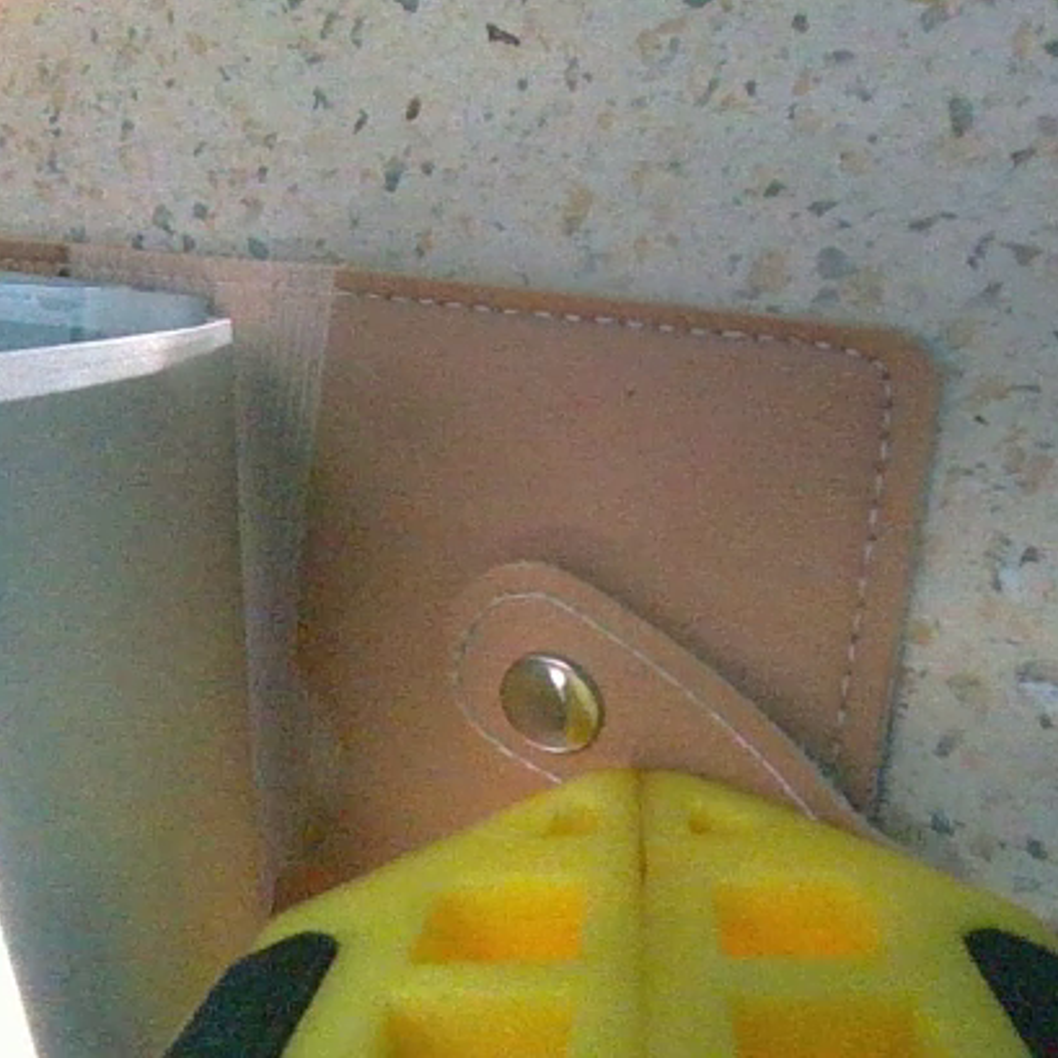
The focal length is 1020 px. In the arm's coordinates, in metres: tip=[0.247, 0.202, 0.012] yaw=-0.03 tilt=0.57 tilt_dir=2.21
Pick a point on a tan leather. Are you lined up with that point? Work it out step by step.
Tan leather: at (707, 474)
Going straight down, the gripper lands at: (667, 803)
Error right in the picture ≈ 0.005 m
Error up in the picture ≈ 0.031 m
Picture right, in the arm's axes = (cos(yaw), sin(yaw)) = (cos(-0.03), sin(-0.03)) = (1.000, -0.030)
Picture up, in the arm's axes = (-sin(yaw), cos(yaw)) = (0.030, 1.000)
Move = error right · picture right + error up · picture up = 0.005 · (1.000, -0.030) + 0.031 · (0.030, 1.000) = (0.006, 0.031) m
Target = tip + move = (0.247, 0.202) + (0.006, 0.031) = (0.253, 0.233) m
Distance to move = √(0.006² + 0.031²) = 0.032 m
Lined up (within 0.02 m)? 0.032 ≥ 0.02, so no
